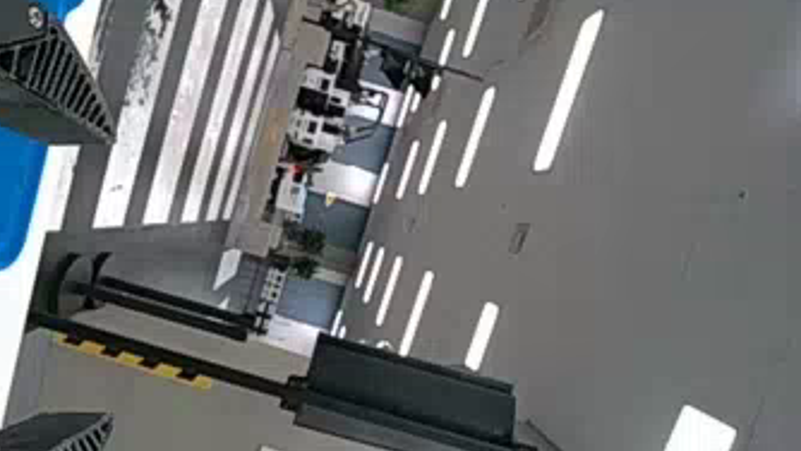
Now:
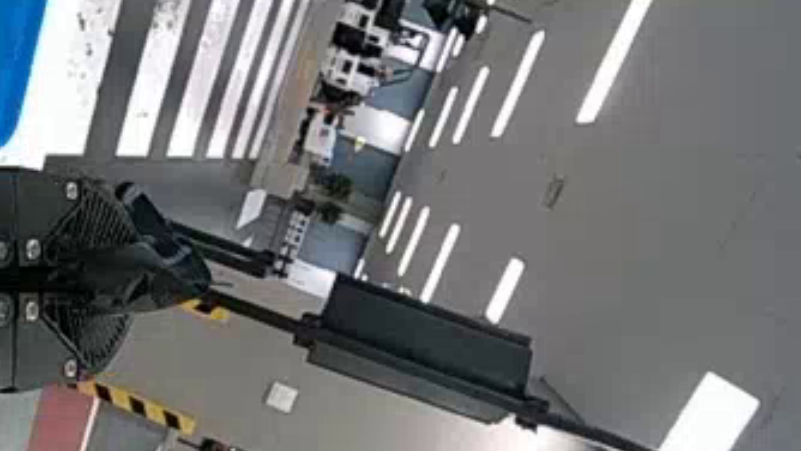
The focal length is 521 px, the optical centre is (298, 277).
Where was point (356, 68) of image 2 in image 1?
[321, 128]
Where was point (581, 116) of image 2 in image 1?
[537, 164]
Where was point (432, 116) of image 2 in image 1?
[397, 169]
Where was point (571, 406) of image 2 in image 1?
[559, 446]
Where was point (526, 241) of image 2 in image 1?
[497, 287]
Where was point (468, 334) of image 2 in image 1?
[452, 385]
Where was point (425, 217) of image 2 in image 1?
[399, 266]
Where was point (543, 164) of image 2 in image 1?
[506, 210]
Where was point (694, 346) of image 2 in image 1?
[668, 380]
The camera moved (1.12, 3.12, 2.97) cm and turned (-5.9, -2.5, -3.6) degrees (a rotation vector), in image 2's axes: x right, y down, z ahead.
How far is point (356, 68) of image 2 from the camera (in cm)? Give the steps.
Match in image 1: (321, 128)
Lens distortion: small
With the camera's turn undone = (321, 128) rotated by (5.9, 2.5, 3.6) degrees = (356, 70)
Parallax in y = 70 - 68 = 2 px, too small to triangulate
Estimated depth ≈ 780.8 cm
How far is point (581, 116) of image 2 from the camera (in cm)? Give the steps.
Match in image 1: (537, 164)
Lens distortion: small
With the camera's turn undone = (537, 164) rotated by (5.9, 2.5, 3.6) degrees = (581, 120)
Parallax in y = 120 - 116 = 4 px, too small to triangulate
Estimated depth ≈ 391.6 cm
